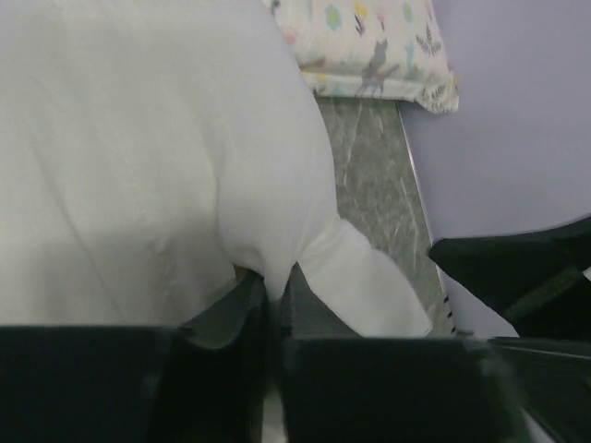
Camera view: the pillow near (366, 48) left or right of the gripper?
right

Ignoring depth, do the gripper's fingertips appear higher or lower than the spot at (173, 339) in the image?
higher

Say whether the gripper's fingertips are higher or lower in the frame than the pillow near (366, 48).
lower

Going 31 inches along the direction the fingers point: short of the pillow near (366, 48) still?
no

